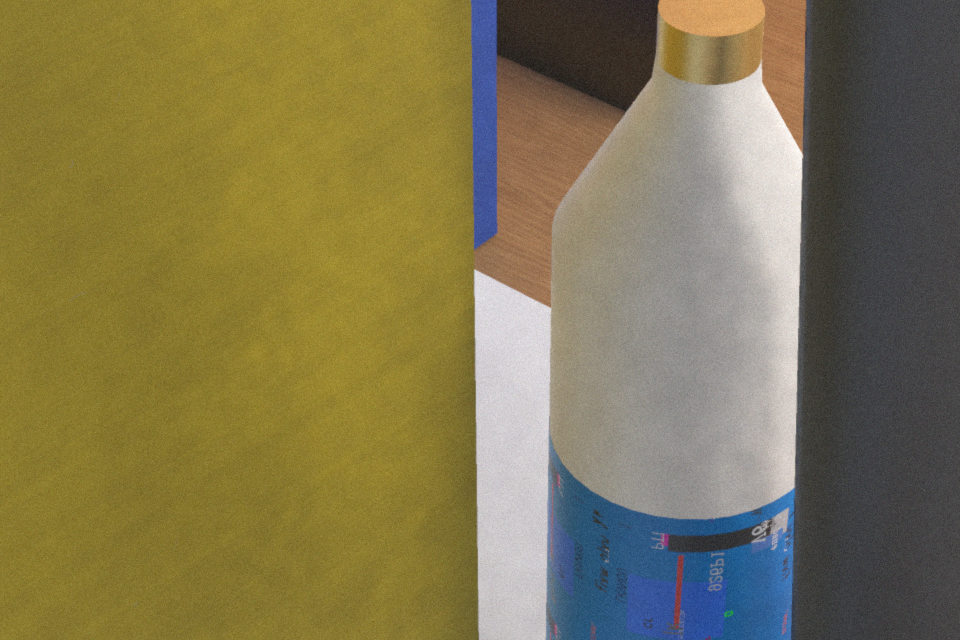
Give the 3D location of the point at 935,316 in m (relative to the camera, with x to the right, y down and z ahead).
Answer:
(0.103, -0.001, 0.516)

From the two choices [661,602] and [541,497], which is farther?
[541,497]

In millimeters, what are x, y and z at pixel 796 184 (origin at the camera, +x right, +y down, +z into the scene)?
(92, -39, 665)

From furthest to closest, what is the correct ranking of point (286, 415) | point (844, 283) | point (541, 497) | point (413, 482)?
point (541, 497) > point (413, 482) > point (286, 415) > point (844, 283)

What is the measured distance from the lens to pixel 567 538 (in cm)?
74.3

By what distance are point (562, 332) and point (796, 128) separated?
159.2 centimetres

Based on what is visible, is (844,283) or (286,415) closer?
(844,283)

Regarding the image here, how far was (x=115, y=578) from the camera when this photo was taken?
607 millimetres

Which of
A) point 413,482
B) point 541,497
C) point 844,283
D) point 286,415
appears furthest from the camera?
point 541,497

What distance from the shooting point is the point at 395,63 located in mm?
596

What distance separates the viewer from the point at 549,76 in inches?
91.27

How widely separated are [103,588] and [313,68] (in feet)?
0.489

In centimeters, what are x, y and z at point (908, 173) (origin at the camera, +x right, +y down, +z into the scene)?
(9.2, -3.1, 49.1)

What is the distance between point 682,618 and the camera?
73.5 cm

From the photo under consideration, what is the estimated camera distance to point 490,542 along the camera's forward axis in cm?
92.1

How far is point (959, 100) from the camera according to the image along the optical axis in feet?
1.564

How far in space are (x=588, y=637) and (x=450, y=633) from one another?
4.7cm

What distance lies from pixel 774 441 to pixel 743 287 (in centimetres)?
6.2

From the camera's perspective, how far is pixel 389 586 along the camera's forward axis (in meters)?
0.706

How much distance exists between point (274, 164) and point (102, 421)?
7.8 centimetres

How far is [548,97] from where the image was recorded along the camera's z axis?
90.43 inches

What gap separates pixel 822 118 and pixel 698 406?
0.630ft

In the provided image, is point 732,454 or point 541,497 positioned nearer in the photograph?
point 732,454
